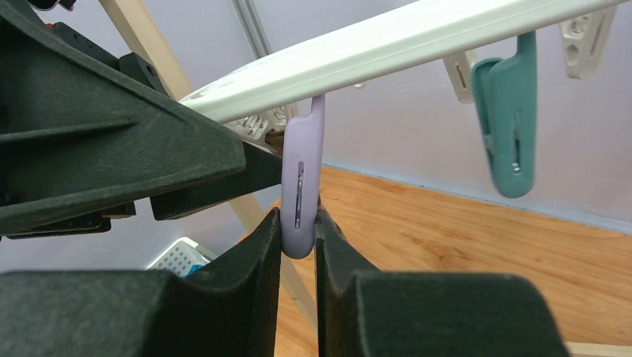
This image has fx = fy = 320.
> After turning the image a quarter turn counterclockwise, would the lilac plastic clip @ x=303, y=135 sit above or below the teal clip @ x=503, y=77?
below
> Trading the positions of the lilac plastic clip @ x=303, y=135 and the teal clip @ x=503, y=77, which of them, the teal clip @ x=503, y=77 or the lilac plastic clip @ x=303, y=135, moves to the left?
the teal clip
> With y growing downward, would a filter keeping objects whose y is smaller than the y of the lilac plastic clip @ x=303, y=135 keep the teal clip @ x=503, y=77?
yes
